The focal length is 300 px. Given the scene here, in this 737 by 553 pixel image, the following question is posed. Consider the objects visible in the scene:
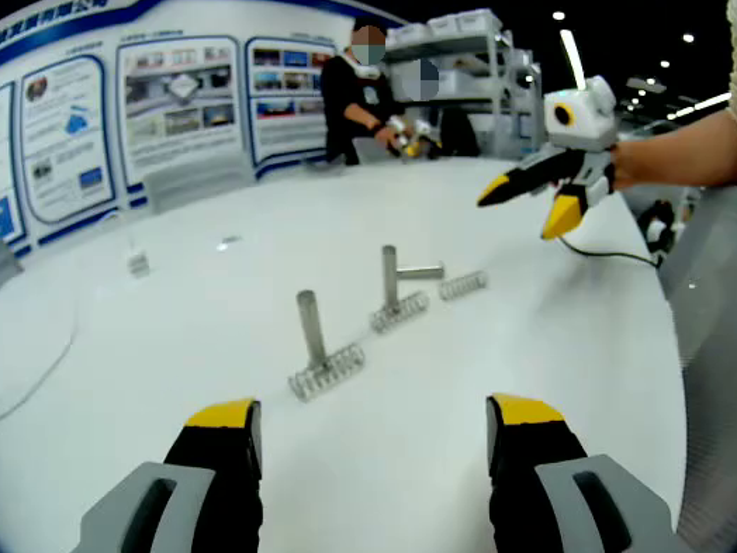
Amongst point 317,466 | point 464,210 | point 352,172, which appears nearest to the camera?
point 317,466

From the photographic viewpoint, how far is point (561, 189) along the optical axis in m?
0.224

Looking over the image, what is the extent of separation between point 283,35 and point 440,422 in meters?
2.768

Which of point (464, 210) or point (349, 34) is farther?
point (349, 34)

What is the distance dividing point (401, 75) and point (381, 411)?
10.636 ft

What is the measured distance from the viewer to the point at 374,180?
0.883 m

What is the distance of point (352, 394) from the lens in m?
0.178

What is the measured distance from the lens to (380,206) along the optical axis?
59.7 cm

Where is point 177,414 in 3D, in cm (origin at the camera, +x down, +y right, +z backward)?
(9.4, -12.7, -15.5)

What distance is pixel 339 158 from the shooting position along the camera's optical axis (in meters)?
1.048

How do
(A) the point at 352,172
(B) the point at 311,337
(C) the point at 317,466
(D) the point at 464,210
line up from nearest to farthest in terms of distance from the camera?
(C) the point at 317,466, (B) the point at 311,337, (D) the point at 464,210, (A) the point at 352,172

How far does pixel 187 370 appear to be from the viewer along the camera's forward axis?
194mm

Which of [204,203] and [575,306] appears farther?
[204,203]

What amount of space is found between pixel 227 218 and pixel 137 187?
1567mm

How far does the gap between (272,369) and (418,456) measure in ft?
0.388

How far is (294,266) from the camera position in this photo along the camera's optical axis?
13.96 inches

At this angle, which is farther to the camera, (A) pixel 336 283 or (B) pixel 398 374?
(A) pixel 336 283

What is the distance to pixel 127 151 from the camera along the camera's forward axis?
1.342 m

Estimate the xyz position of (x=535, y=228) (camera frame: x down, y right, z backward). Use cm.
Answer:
(-7.6, 27.5, -43.3)

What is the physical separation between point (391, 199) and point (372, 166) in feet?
2.075

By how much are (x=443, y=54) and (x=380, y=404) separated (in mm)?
2999

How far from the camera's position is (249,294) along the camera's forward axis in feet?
0.973

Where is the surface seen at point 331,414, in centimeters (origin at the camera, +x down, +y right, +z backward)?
(8.2, -2.2, -16.4)
